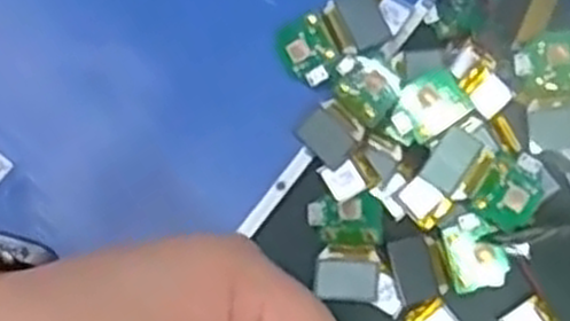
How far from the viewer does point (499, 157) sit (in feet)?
1.019

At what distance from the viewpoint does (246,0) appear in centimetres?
33.0

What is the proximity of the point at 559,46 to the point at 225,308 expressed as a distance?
0.149 metres

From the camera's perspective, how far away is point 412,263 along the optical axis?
0.311 meters

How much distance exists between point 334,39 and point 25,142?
116 mm

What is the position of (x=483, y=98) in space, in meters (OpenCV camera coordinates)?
(0.067, -0.021, 0.312)

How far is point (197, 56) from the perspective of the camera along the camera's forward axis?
32.7 centimetres

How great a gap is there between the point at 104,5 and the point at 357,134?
104 mm

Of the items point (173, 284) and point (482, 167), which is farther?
point (482, 167)

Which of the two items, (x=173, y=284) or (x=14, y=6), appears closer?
(x=173, y=284)

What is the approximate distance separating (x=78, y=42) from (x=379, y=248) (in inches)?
5.14

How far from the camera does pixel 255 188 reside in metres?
0.319

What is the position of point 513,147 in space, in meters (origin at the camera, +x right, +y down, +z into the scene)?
(0.078, -0.004, 0.315)

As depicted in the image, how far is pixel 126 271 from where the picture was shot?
24.7 cm

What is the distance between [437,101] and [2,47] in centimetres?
15.8

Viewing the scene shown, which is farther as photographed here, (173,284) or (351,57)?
(351,57)

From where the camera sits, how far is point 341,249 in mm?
317

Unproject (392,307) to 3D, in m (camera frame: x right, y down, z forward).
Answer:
(0.037, 0.050, 0.313)

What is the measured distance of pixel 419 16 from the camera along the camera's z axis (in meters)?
0.328

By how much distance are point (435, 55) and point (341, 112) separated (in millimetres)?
39

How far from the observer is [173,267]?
245 mm
